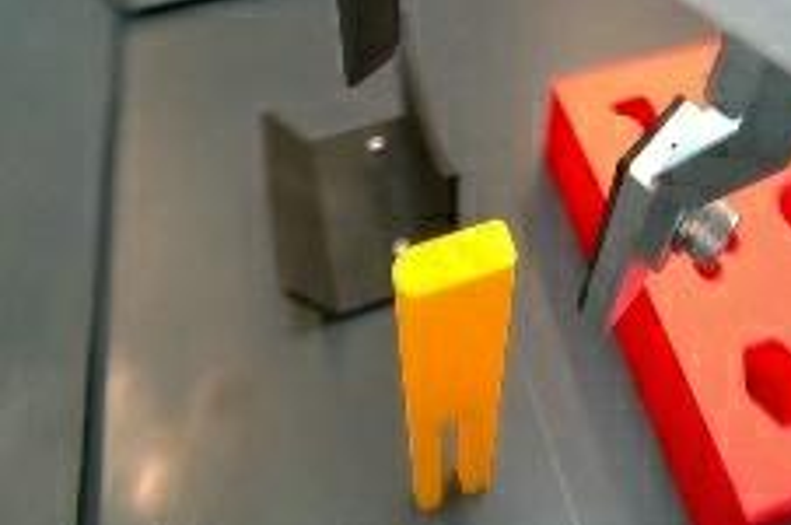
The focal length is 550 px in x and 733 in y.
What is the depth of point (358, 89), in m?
0.443
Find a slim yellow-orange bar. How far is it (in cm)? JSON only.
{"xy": [453, 292], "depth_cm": 17.5}
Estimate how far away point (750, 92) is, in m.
0.086
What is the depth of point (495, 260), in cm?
17.5
